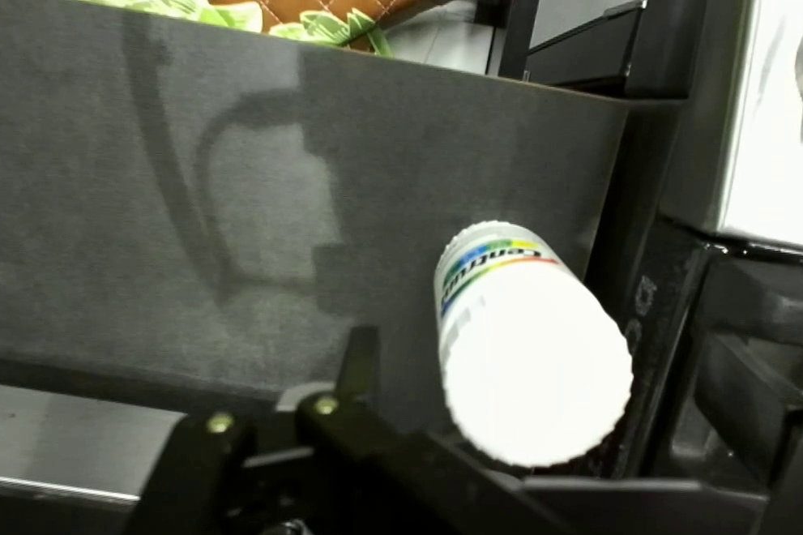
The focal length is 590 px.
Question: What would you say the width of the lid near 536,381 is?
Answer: 53 mm.

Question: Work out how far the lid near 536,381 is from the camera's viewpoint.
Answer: 170 mm.

